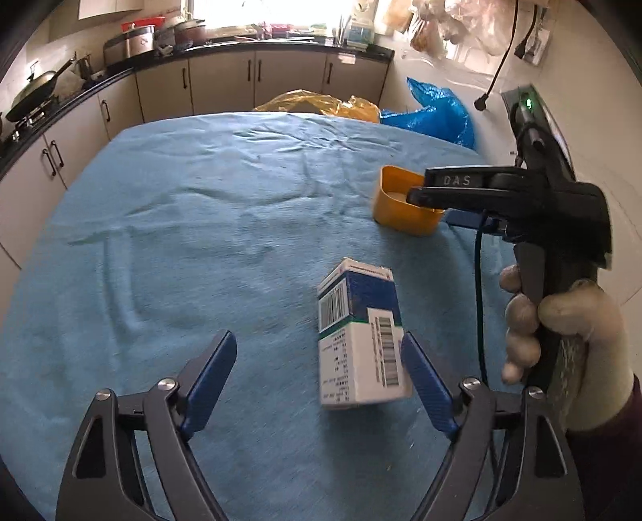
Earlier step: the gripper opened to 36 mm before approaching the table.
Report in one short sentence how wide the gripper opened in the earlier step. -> The gripper opened to 36 mm.
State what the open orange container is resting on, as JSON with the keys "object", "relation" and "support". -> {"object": "orange container", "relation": "on", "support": "blue tablecloth"}
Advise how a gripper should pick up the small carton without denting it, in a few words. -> Grip its sides gently
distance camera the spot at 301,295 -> 16.4 centimetres
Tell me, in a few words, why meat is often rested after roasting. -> To keep its juices in
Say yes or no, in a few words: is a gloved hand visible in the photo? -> Yes, on the right
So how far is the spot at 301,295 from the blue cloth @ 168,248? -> 11.3 centimetres
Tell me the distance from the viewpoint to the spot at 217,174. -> 22.9 centimetres
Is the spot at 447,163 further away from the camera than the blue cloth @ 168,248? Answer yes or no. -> Yes
